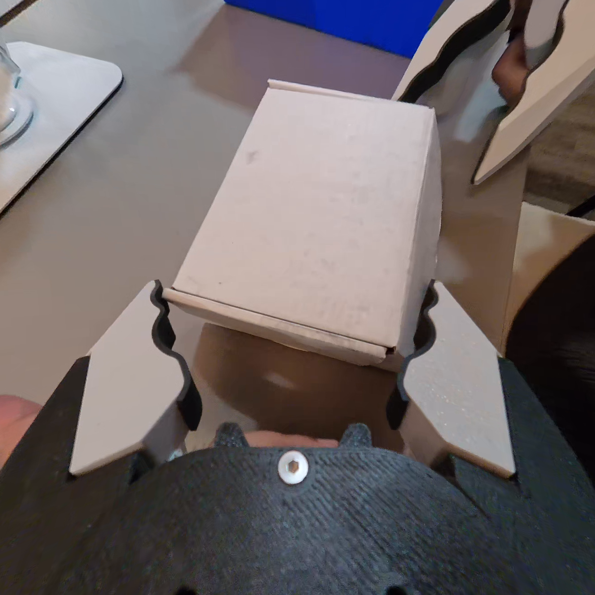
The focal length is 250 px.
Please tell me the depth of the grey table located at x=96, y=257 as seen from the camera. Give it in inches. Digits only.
7.3

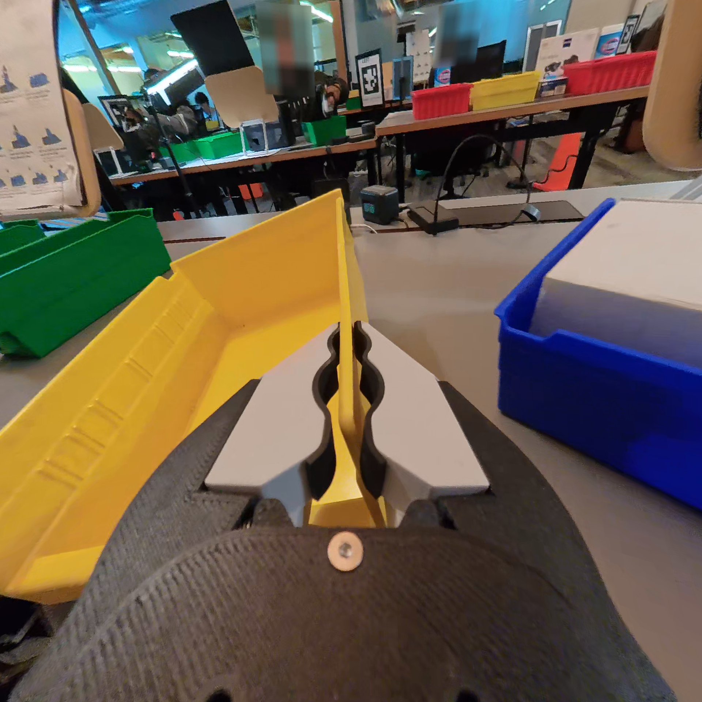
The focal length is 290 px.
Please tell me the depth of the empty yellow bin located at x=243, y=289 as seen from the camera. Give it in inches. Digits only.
13.6

